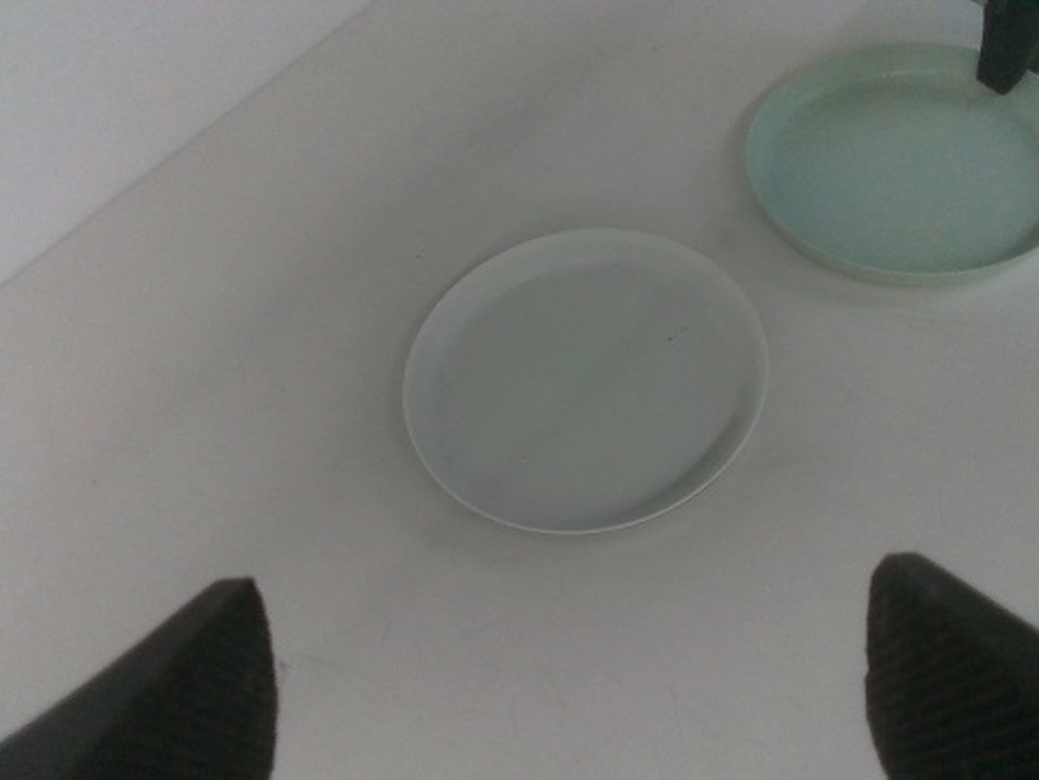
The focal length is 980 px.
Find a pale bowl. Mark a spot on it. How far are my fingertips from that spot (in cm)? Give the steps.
Where the fingertips would meet: pixel (586, 630), depth: about 11.9 cm
Pale bowl: pixel (585, 380), depth: about 52.8 cm
Ahead = object depth - fingertip depth = 52.8 - 11.9 = 40.9 cm
Right of the fingertips: about 1.2 cm
Down from the fingertips: about -3.7 cm
Distance = sqrt(ahead^2 + right^2 + down^2) = sqrt(40.9^2 + 1.2^2 + (-3.7)^2) = 41.1 cm
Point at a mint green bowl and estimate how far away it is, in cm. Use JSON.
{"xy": [918, 161], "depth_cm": 58.6}
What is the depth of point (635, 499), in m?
0.48
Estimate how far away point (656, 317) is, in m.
0.55
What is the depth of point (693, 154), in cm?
62.6
